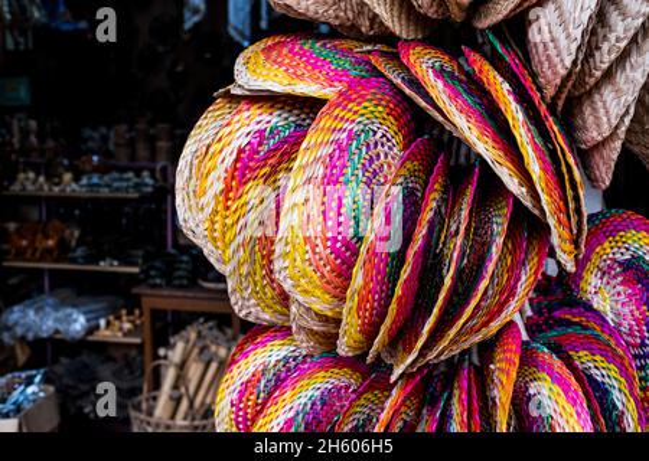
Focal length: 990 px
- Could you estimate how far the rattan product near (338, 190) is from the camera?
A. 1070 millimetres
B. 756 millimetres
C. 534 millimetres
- A
